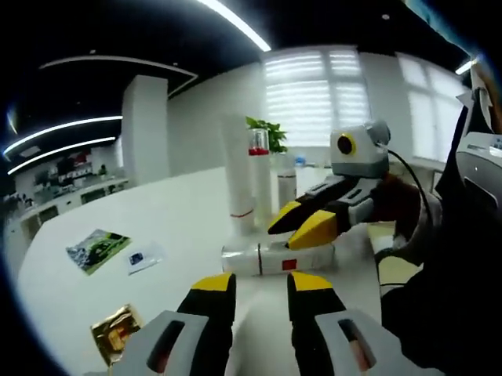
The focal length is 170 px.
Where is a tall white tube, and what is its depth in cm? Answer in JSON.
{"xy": [234, 129], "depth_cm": 22.0}
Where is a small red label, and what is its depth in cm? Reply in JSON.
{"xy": [288, 264], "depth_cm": 16.5}
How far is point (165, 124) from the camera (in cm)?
244.9
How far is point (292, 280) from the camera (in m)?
0.095
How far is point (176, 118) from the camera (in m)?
3.263
